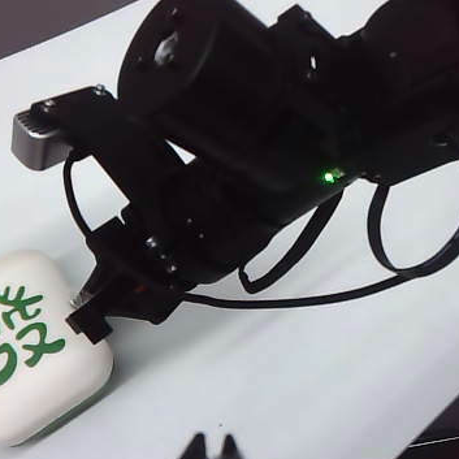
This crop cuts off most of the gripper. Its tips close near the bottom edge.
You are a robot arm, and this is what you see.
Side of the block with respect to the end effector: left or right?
left

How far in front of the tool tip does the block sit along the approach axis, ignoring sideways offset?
20.0 cm

